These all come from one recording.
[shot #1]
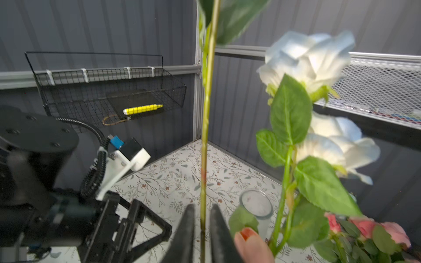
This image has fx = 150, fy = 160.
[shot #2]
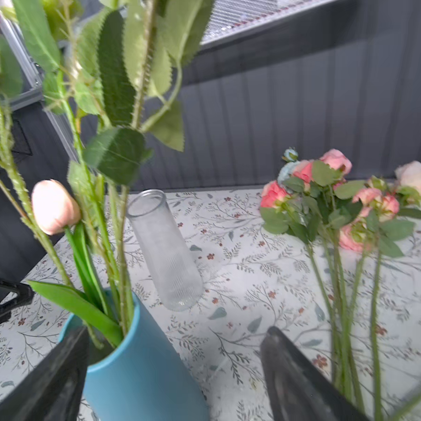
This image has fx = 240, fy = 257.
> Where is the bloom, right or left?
Left
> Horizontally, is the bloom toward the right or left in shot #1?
Right
